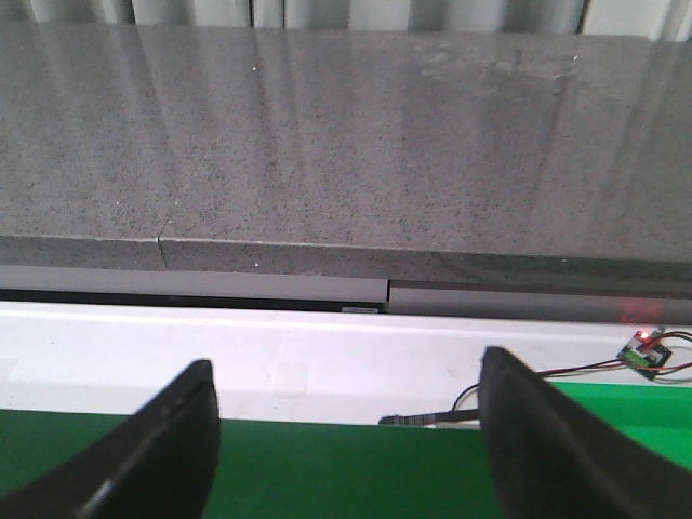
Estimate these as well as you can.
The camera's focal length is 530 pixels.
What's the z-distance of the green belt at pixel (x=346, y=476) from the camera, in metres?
0.357 m
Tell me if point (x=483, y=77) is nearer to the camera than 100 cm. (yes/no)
Yes
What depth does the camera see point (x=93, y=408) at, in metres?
0.476 m
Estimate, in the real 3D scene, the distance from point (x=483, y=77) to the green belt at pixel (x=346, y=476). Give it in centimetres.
64.3 cm
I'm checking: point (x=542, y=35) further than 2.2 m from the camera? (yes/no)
No
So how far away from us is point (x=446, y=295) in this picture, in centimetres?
55.4 cm
